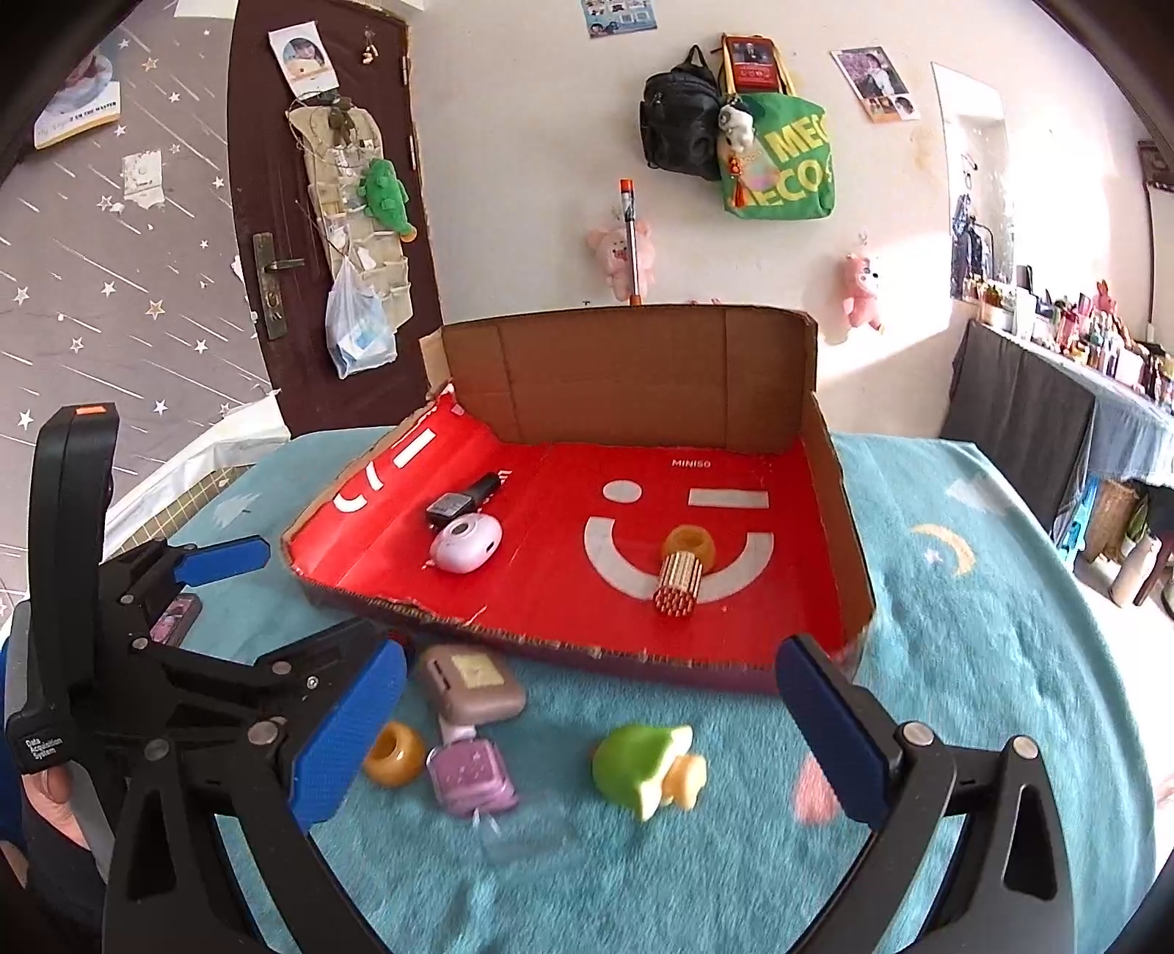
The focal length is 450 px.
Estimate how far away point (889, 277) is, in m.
1.031
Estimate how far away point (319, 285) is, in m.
0.883
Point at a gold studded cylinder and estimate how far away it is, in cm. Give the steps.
Pixel: (679, 588)
Edge pixels: (670, 616), (687, 551)
Size in pixels = sqrt((687 - 670)^2 + (616 - 551)^2) = 67 px
Actual size: about 4.0 cm
Distance = focal length * actual size / size in pixels = 450 * 4.0 / 67 = 26.9 cm
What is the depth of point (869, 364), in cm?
121.2
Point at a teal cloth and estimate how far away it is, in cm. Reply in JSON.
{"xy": [743, 882], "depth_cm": 13.0}
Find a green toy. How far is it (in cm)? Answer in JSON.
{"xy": [385, 194], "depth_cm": 90.3}
